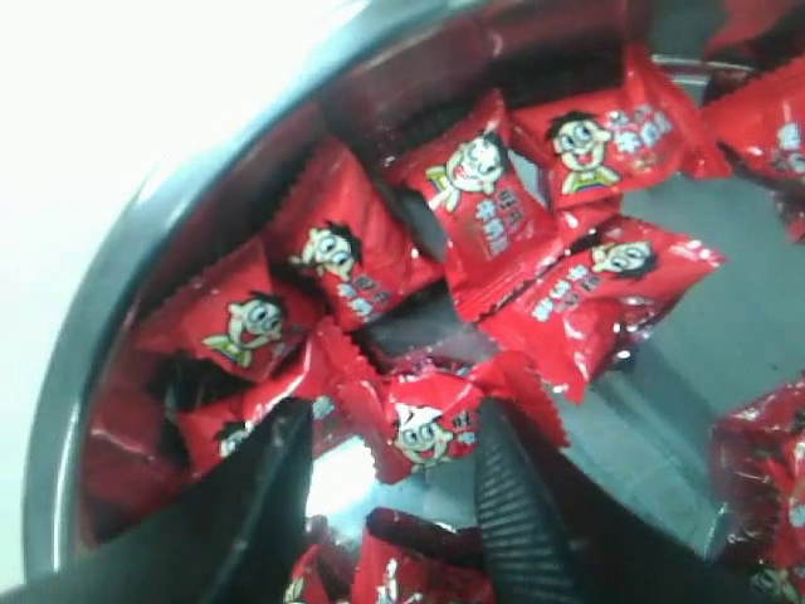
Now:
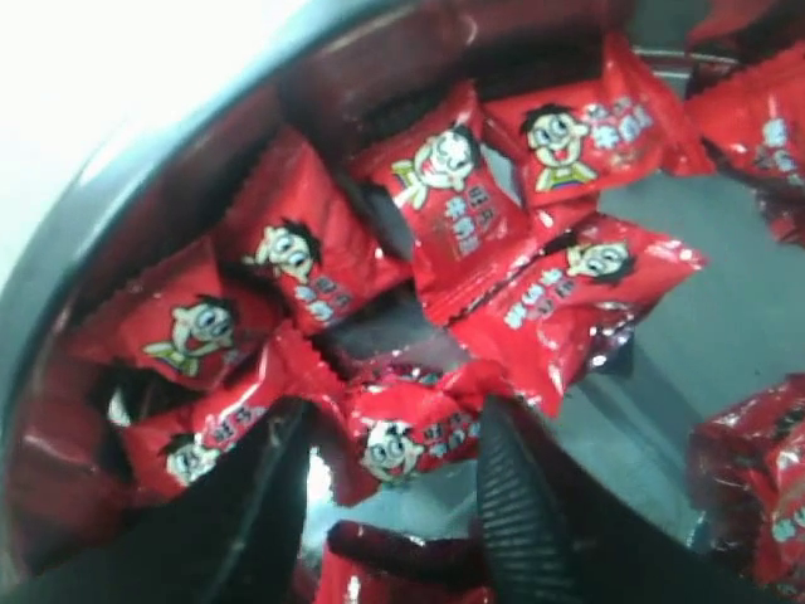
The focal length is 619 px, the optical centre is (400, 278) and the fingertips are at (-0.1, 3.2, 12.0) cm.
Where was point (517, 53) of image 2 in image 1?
[542, 64]
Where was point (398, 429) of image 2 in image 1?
[429, 416]
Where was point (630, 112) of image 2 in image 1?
[651, 118]
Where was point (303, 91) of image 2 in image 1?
[343, 104]
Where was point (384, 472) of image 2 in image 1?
[416, 455]
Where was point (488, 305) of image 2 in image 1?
[516, 301]
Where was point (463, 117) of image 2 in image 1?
[492, 125]
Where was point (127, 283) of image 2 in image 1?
[190, 280]
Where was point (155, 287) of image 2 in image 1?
[212, 284]
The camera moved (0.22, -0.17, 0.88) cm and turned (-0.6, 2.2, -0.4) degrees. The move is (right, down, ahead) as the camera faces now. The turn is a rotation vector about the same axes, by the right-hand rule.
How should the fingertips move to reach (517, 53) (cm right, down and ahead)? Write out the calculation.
Same point in image 1: (542, 64)
Lens distortion: small
Corrected for the turn = (542, 64) rotated by (0.6, -2.2, 0.4) degrees = (519, 59)
Parallax in y = 59 - 53 = 6 px, too small to triangulate
Estimated depth ≈ 11.7 cm
Right of the camera = (x - centre x) * depth / focal length = (517 - 400) * 11.7 / 619 = 2.2 cm
Down from the camera = (y - centre y) * depth / focal length = (53 - 278) * 11.7 / 619 = -4.3 cm
Offset = (right, down, depth) - fingertips = (2.2, -4.3, 11.7) - (-0.1, 3.2, 12.0) = (2.3, -7.5, -0.3) cm
Would closing now pinch that exact spot? no
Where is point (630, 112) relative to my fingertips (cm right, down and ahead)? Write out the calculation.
Same point in image 1: (651, 118)
Lens distortion: small
Corrected for the turn = (651, 118) rotated by (0.6, -2.2, 0.4) degrees = (625, 115)
Parallax in x = 625 - 630 = -5 px, too small to triangulate
Estimated depth ≈ 10.9 cm
Right of the camera = (x - centre x) * depth / focal length = (630 - 400) * 10.9 / 619 = 4.1 cm
Down from the camera = (y - centre y) * depth / focal length = (112 - 278) * 10.9 / 619 = -2.9 cm
Offset = (right, down, depth) - fingertips = (4.1, -2.9, 10.9) - (-0.1, 3.2, 12.0) = (4.2, -6.1, -1.1) cm
Would closing now pinch that exact spot? no
